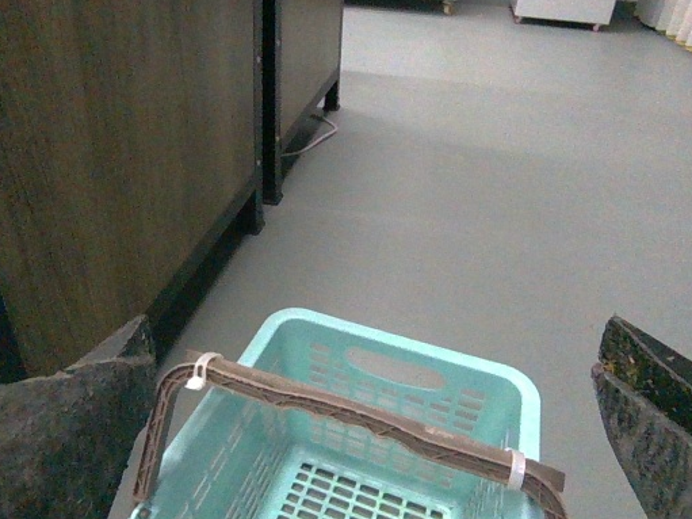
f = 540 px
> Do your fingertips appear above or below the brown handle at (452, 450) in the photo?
above
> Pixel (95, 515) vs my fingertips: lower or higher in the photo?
lower
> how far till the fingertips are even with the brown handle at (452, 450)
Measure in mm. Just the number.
136
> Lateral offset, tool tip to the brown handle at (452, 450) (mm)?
right: 68
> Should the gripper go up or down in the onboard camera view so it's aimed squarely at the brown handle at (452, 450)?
down
